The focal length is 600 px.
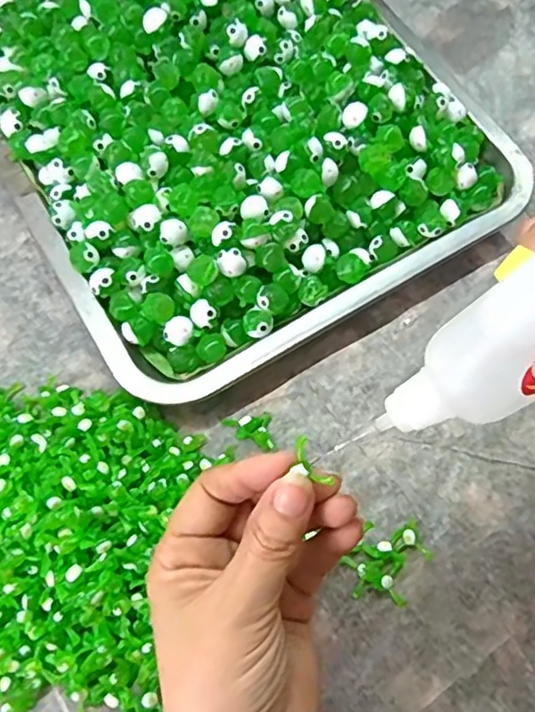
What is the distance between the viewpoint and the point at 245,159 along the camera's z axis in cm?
33.5

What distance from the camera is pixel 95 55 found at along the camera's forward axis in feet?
1.18

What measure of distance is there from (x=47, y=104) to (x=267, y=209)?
0.14 metres

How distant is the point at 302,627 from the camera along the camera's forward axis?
9.59 inches

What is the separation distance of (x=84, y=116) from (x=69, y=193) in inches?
1.71

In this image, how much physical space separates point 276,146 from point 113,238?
102 millimetres

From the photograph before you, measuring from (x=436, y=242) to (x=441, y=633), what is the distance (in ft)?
0.66

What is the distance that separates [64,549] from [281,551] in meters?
0.11

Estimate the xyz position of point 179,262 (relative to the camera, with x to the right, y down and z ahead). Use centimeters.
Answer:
(-4.6, -4.9, 32.4)

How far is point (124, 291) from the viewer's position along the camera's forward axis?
318mm

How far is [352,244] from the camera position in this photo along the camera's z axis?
33.9cm

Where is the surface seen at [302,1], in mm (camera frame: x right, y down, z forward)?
(22, -216, 373)

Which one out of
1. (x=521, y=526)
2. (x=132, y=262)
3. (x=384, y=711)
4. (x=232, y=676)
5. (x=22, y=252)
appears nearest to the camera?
(x=232, y=676)

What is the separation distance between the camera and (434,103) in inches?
13.61

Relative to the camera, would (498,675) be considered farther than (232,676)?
Yes

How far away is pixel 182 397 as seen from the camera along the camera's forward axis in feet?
1.00

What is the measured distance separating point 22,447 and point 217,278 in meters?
0.13

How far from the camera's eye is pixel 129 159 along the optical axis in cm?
32.8

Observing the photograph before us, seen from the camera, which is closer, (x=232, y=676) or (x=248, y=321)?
(x=232, y=676)

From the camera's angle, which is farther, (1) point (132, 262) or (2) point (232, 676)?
(1) point (132, 262)

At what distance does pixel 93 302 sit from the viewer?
0.32m

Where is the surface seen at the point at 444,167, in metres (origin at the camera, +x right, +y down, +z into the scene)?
(0.098, -0.104, 0.332)

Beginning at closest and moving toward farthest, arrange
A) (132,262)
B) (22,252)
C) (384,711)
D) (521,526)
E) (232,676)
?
(232,676) < (384,711) < (521,526) < (132,262) < (22,252)
